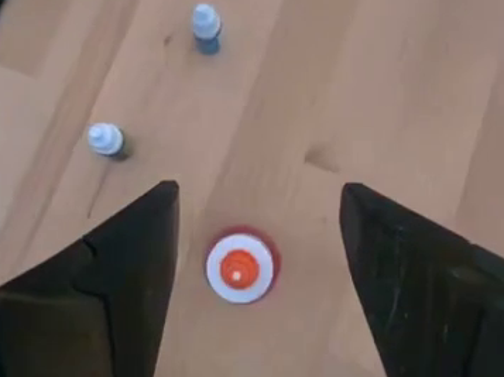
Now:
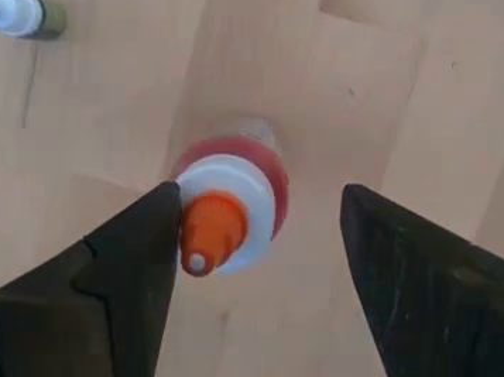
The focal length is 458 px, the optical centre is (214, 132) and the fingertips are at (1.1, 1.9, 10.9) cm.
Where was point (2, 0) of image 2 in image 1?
[104, 130]
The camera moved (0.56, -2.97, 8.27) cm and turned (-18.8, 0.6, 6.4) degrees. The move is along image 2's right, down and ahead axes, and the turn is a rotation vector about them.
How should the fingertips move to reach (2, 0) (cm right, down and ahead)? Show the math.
Match in image 1: (104, 130)
Lens distortion: small
With the camera's turn undone = (104, 130) rotated by (18.8, -0.6, -6.4) degrees = (85, -12)
Parallax in x = 85 - 2 = 83 px
Pixels from centre = 85 - 214 = -129 px
Depth = (focal length · move right - pixels from centre · move ahead) / parallax = (458 · 0.56 - (-129) · 8.27) / 83 = (256.48 - (-1066.83)) / 83 = 1323.31 / 83 = 15.9 cm
Right of the camera = (x - centre x) · depth / focal length = (2 - 214) · 15.9 / 458 = -7.4 cm
Down from the camera = (y - centre y) · depth / focal length = (0 - 132) · 15.9 / 458 = -4.6 cm
Offset = (right, down, depth) - fingertips = (-7.4, -4.6, 15.9) - (1.1, 1.9, 10.9) = (-8.5, -6.5, 5.0) cm
Between the fingers? no
